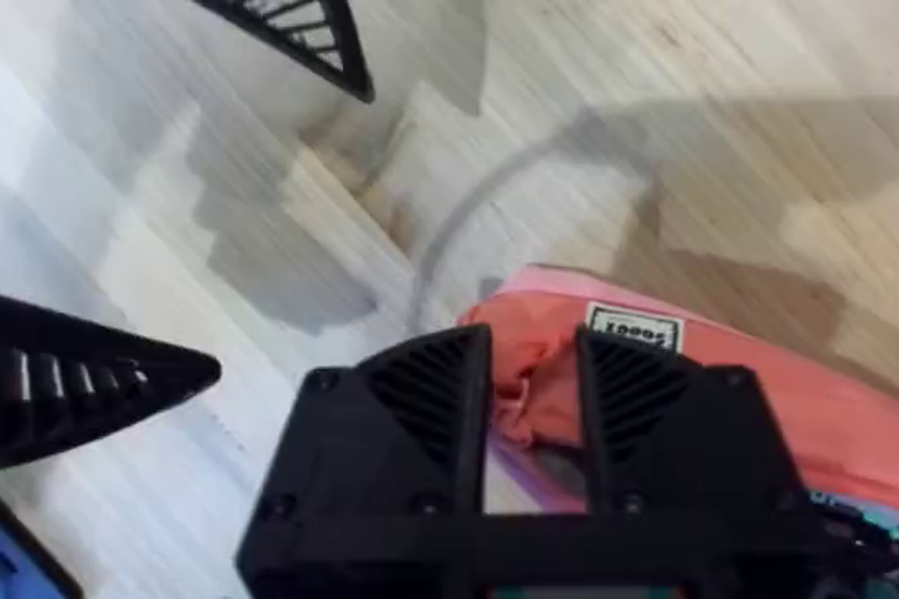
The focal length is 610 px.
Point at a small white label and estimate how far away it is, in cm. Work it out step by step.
Position in the image: (646, 326)
Opposite edges: (586, 317), (681, 335)
Apparent size = sqrt((681 - 586)^2 + (335 - 317)^2) = 97 px
Actual size ≈ 3.6 cm
Distance from the camera = focal length * actual size / apparent size = 610 * 3.6 / 97 = 22.6 cm
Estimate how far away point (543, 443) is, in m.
0.195
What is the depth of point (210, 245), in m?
0.297
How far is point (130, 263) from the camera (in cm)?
30.7
